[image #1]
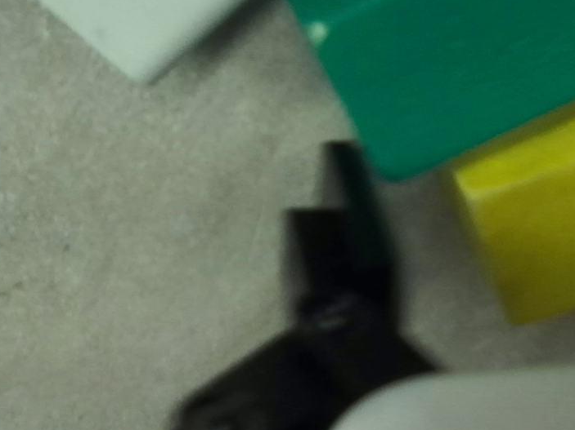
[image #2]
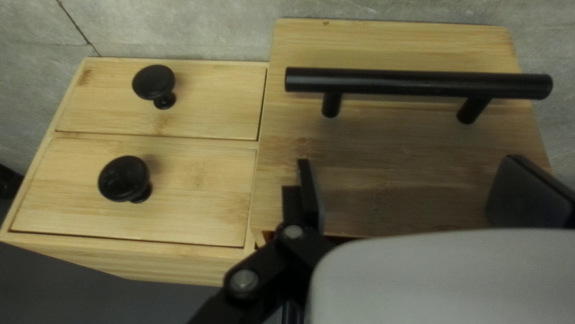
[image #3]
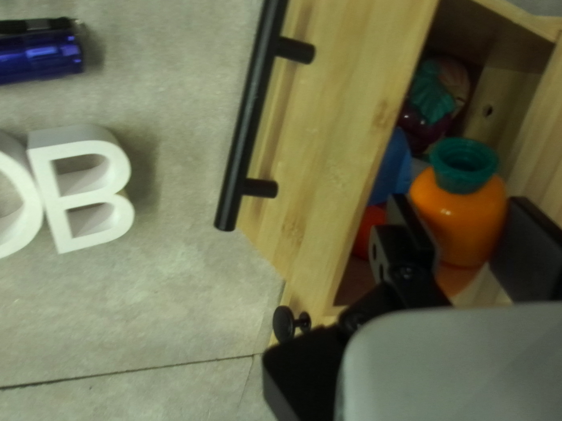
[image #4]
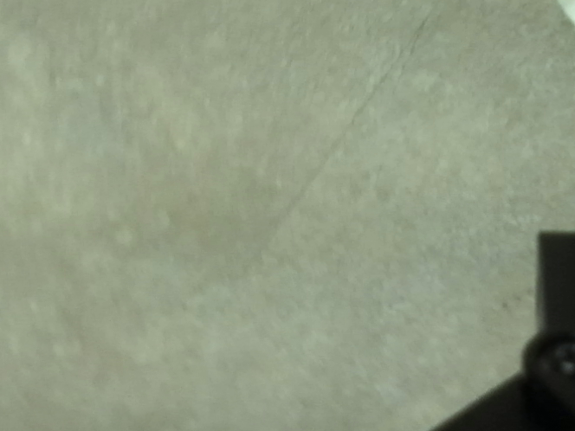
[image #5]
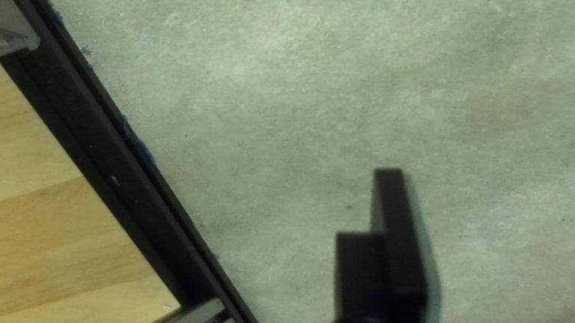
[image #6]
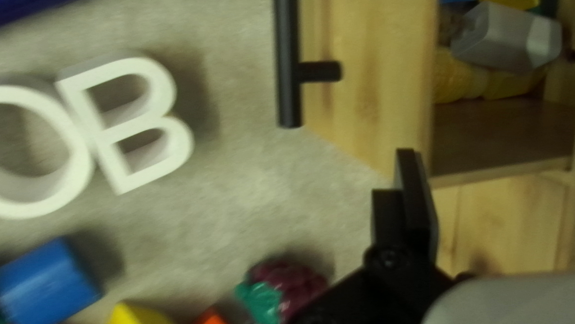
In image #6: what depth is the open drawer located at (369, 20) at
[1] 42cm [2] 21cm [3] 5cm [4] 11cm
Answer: [2]
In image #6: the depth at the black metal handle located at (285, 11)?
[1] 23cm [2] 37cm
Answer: [1]
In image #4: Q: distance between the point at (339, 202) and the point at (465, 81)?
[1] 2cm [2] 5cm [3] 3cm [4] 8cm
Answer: [2]
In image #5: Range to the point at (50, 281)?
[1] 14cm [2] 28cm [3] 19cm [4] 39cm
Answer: [4]
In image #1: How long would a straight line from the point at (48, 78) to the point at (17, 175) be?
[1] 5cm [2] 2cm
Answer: [2]
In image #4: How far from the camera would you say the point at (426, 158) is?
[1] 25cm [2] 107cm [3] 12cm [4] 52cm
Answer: [1]
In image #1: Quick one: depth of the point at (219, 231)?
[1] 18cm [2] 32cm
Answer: [1]
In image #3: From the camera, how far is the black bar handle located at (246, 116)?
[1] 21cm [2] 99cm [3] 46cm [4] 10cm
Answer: [1]
